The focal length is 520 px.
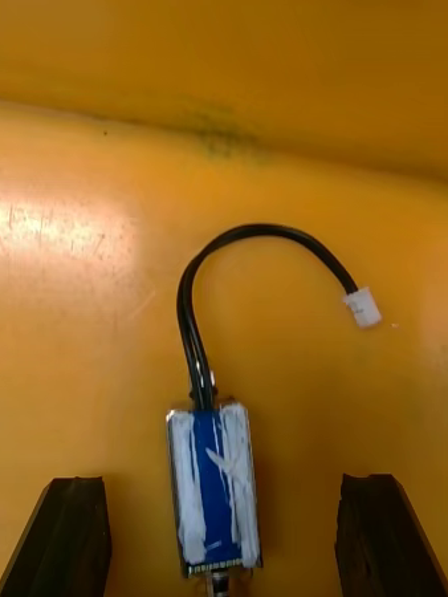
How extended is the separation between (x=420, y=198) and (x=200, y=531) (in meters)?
0.089

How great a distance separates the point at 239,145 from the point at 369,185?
33 millimetres

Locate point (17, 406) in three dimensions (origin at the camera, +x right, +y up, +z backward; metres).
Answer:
(-0.043, -0.022, -0.111)

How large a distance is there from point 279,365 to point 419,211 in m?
0.051

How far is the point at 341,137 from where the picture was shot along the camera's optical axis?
11.2 cm

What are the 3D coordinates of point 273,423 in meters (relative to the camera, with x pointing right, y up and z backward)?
(0.011, -0.027, -0.117)

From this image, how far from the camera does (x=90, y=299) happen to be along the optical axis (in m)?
0.115

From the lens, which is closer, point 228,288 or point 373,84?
point 373,84

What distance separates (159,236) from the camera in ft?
0.387

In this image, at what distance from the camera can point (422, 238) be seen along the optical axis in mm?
125

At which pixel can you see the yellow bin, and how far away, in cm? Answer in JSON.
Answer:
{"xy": [41, 234], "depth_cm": 11.5}

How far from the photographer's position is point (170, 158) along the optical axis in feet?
0.391

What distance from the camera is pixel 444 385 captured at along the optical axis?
4.83 inches

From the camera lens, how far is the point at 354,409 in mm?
120

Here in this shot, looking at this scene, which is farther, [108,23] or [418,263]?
[418,263]

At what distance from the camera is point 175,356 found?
116 mm

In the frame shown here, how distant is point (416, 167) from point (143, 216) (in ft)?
0.214
